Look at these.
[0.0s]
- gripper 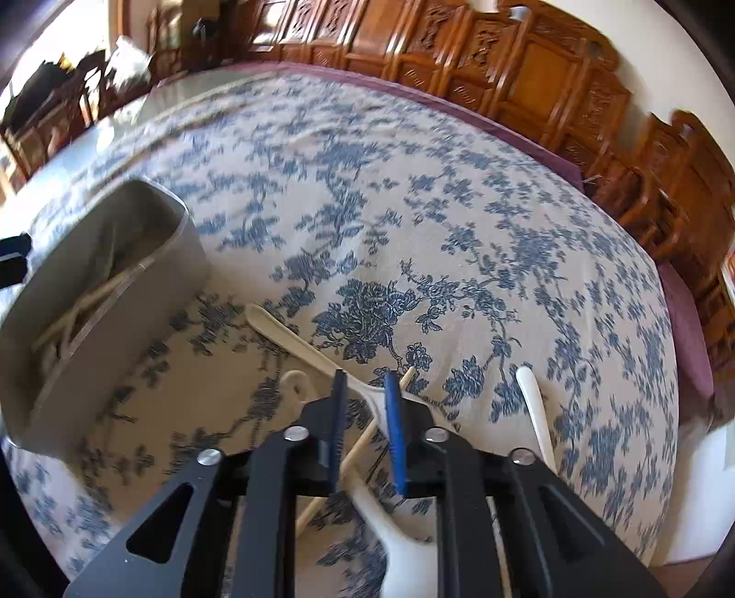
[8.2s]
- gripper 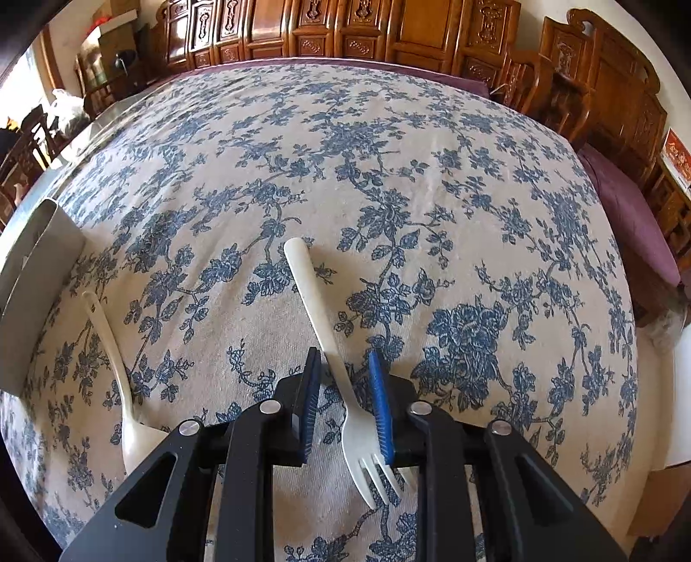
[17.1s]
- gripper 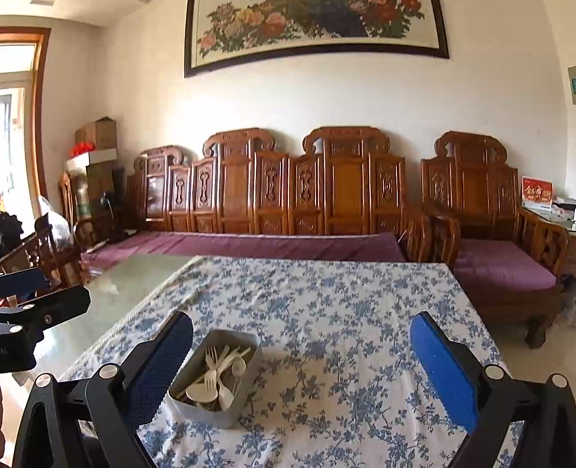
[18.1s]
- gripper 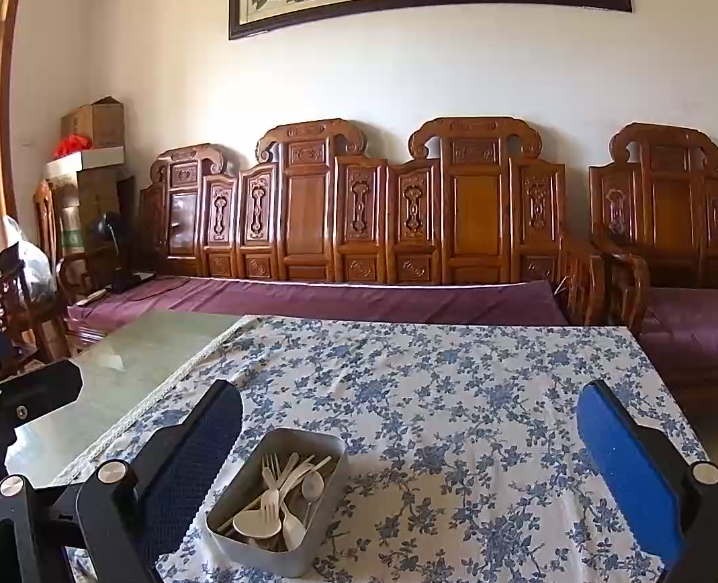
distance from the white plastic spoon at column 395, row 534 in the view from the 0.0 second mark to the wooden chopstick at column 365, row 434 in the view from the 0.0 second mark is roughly 0.059 meters
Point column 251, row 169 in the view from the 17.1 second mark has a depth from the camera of 1.679 meters.
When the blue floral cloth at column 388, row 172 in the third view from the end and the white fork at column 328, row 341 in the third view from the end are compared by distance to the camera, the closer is the white fork.
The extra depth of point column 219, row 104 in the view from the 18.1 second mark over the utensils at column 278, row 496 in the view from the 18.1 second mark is 1.345 meters.
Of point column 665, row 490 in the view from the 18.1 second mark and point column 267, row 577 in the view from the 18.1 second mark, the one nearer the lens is point column 665, row 490 in the view from the 18.1 second mark.
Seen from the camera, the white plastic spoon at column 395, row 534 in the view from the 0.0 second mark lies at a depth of 0.108 meters.
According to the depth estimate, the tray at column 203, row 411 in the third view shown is 0.342 meters from the camera.
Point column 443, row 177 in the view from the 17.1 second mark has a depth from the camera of 1.383 meters.
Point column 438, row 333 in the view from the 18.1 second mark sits 0.935 meters from the camera.
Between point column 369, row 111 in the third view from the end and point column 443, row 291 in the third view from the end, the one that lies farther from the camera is point column 369, row 111 in the third view from the end.
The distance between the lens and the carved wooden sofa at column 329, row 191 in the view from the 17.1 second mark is 1.568 meters.
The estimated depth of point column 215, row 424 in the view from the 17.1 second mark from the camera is 0.351 meters.
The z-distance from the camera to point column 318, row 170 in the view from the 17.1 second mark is 1.577 meters.
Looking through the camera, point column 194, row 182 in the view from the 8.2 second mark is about 0.198 meters away.
